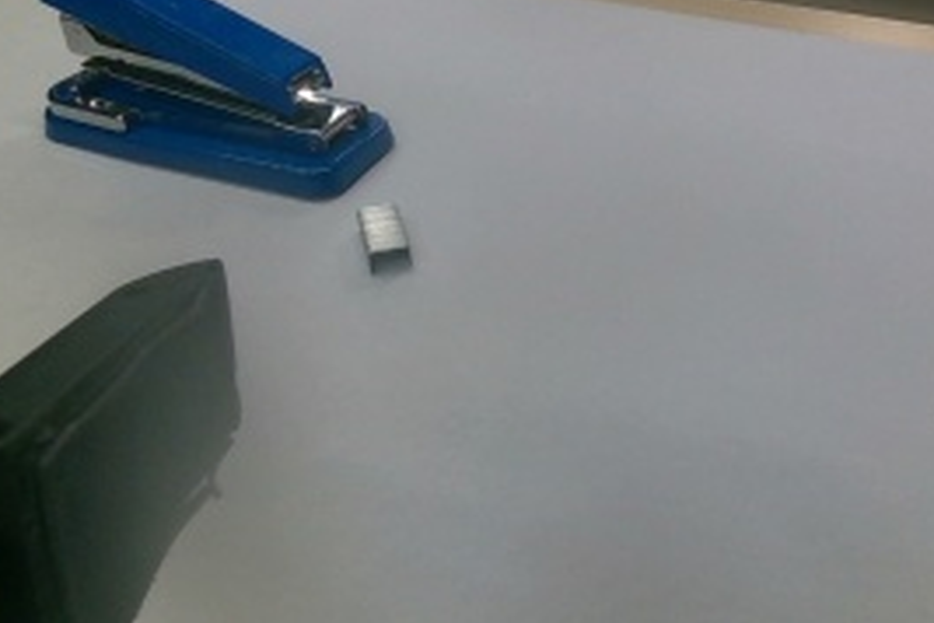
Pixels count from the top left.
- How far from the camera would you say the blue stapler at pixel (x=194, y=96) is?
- 10.7in or so.
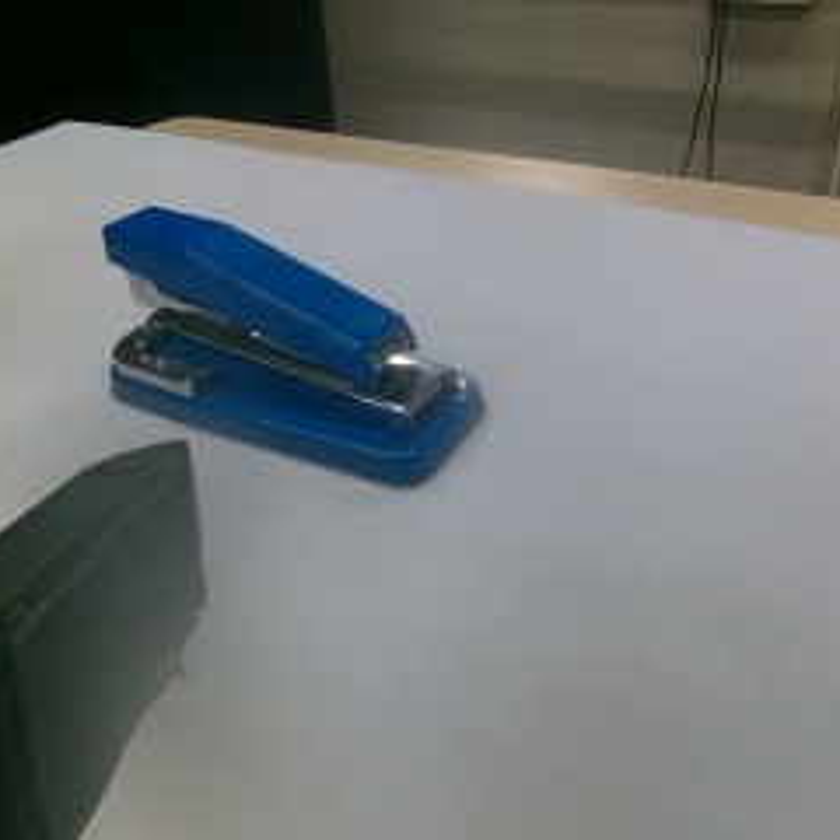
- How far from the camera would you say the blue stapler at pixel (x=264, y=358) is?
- 9.7in or so.
